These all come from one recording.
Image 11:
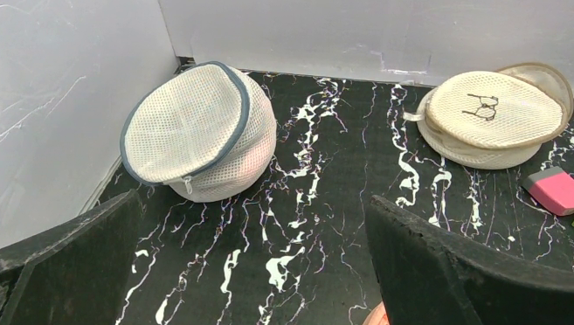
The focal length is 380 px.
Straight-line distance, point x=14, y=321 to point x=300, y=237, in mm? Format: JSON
{"value_mm": 383}
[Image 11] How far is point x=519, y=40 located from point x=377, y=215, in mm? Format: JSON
{"value_mm": 552}
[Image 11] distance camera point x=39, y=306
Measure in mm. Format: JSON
{"value_mm": 78}
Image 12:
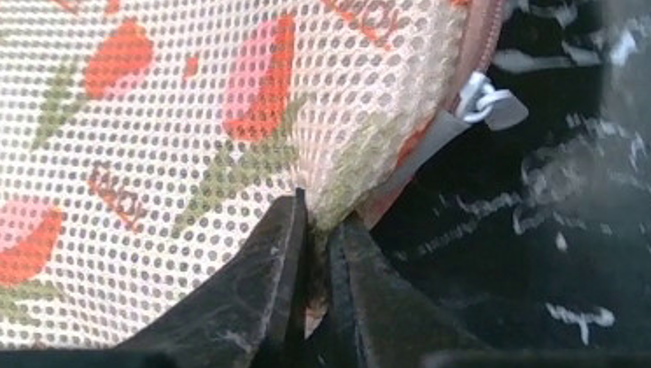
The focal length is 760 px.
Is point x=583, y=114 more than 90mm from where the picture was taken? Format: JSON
{"value": true}
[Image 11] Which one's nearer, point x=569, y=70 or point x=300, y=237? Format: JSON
{"value": "point x=300, y=237"}
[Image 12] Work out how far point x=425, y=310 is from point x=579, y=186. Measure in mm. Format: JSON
{"value_mm": 113}
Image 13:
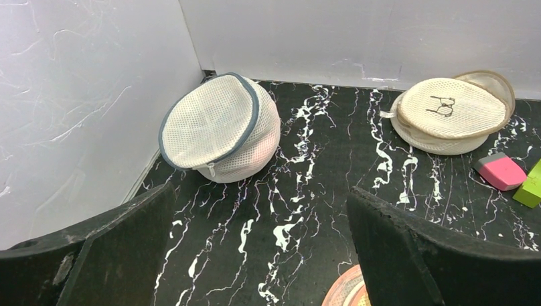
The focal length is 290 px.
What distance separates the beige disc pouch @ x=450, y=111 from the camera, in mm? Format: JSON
{"value_mm": 479}
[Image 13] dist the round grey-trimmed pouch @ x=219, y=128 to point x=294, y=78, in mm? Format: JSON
{"value_mm": 286}
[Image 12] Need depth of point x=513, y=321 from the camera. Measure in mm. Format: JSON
{"value_mm": 201}
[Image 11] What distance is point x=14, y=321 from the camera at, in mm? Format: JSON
{"value_mm": 69}
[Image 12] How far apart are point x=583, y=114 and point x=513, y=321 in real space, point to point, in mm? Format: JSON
{"value_mm": 57}
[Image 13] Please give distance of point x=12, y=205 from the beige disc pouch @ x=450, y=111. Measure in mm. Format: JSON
{"value_mm": 633}
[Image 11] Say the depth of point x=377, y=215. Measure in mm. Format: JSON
{"value_mm": 136}
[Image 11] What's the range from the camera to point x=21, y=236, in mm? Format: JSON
{"value_mm": 416}
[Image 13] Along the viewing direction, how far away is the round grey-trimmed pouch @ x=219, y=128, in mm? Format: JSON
{"value_mm": 417}
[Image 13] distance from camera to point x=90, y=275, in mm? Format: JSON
{"value_mm": 77}
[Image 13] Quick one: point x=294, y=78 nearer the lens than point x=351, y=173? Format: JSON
{"value": false}
